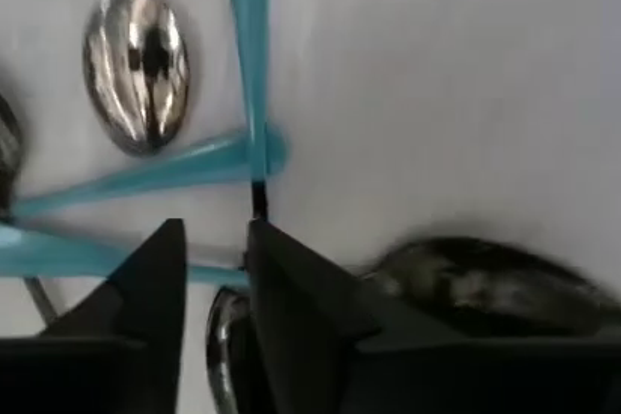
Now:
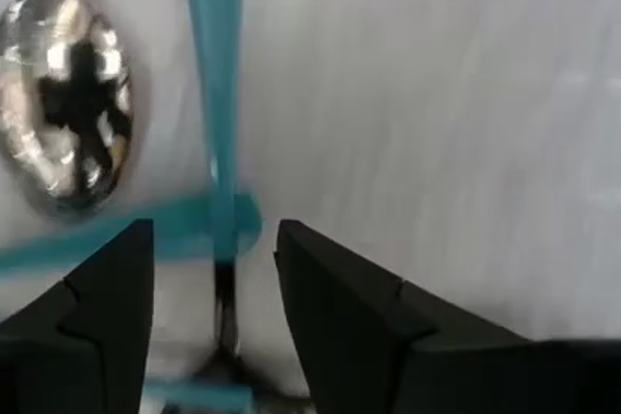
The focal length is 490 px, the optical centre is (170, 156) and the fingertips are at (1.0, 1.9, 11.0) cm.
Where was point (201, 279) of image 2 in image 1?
[242, 193]
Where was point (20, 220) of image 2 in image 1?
[110, 154]
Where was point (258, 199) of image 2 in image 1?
[288, 134]
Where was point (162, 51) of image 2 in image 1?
[210, 26]
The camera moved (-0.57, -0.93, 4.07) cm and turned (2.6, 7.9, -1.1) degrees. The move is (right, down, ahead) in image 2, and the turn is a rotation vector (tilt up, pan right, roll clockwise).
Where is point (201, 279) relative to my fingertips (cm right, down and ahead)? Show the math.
Same point in image 1: (242, 193)
Lens distortion: small
Corrected for the turn = (242, 193) rotated by (-2.6, -7.9, 1.1) degrees = (173, 216)
Parallax in y = 216 - 279 = -63 px
Pixels from centre = 216 - 156 = 60 px
Depth = (focal length * move down - pixels from centre * move ahead) / parallax = (490 * (-0.93) - 60 * 4.07) / (-63) = (-455.7 - 244.2) / (-63) = -699.9 / (-63) = 11.1 cm
Right of the camera = (x - centre x) * depth / focal length = (201 - 170) * 11.1 / 490 = 0.7 cm
Down from the camera = (y - centre y) * depth / focal length = (279 - 156) * 11.1 / 490 = 2.8 cm
From the fingertips = (right, down, depth) - fingertips = (0.7, 2.8, 11.1) - (1.0, 1.9, 11.0) = (-0.3, 0.9, 0.1) cm
Between the fingers? yes
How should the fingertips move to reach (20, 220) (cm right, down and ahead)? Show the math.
Same point in image 1: (110, 154)
Lens distortion: small
Corrected for the turn = (110, 154) rotated by (-2.6, -7.9, 1.1) degrees = (40, 175)
Parallax in y = 175 - 220 = -45 px
Pixels from centre = 175 - 156 = 19 px
Depth = (focal length * move down - pixels from centre * move ahead) / parallax = (490 * (-0.93) - 19 * 4.07) / (-45) = (-455.7 - 77.33) / (-45) = -533.03 / (-45) = 11.8 cm
Right of the camera = (x - centre x) * depth / focal length = (20 - 170) * 11.8 / 490 = -3.6 cm
Down from the camera = (y - centre y) * depth / focal length = (220 - 156) * 11.8 / 490 = 1.5 cm
From the fingertips = (right, down, depth) - fingertips = (-3.6, 1.5, 11.8) - (1.0, 1.9, 11.0) = (-4.6, -0.4, 0.8) cm
Between the fingers? maybe
